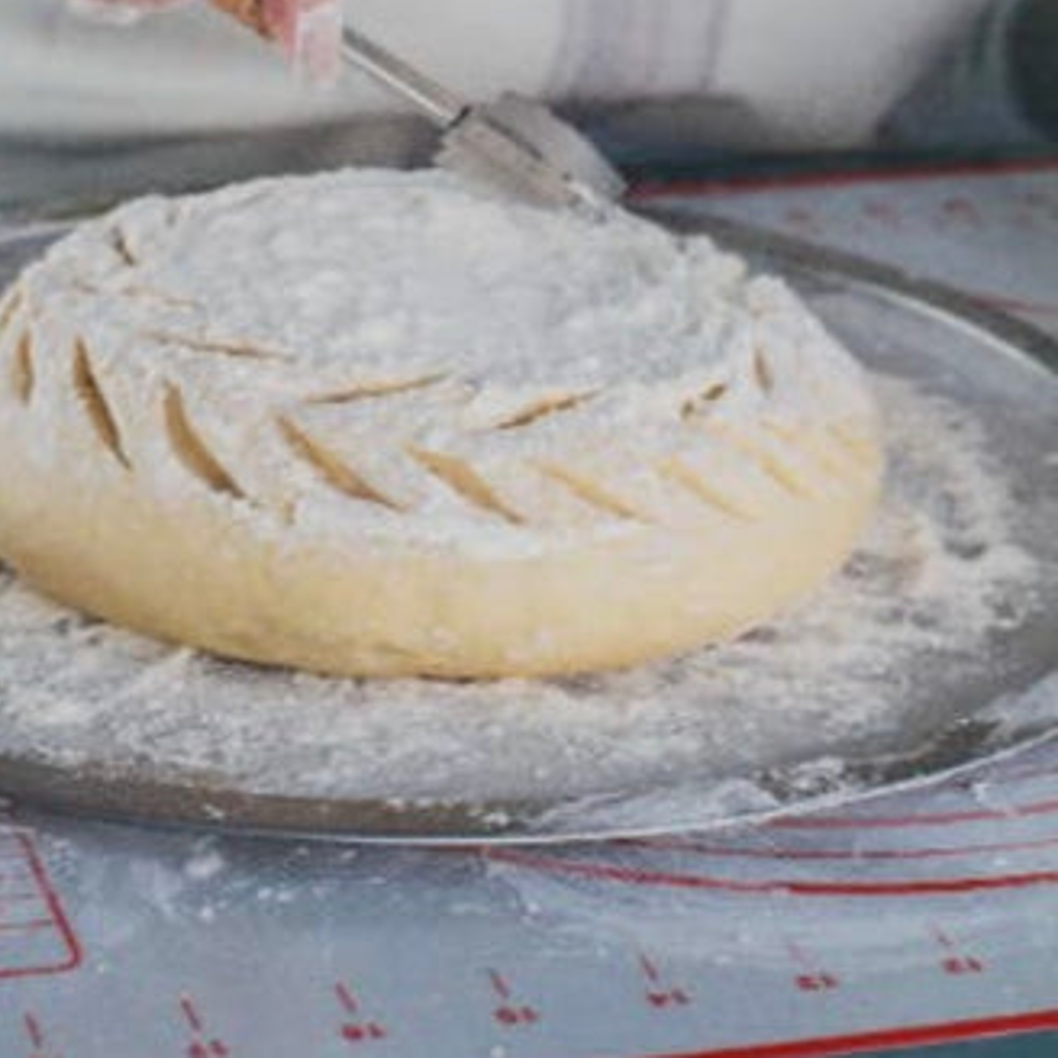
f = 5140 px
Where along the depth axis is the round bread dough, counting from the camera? about 99.8 centimetres
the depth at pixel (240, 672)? about 100.1 centimetres
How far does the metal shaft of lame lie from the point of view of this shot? about 108.3 centimetres
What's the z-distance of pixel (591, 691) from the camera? about 99.7 centimetres
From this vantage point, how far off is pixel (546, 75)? about 128.9 centimetres
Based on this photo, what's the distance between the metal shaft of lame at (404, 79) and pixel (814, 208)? about 21.3 centimetres
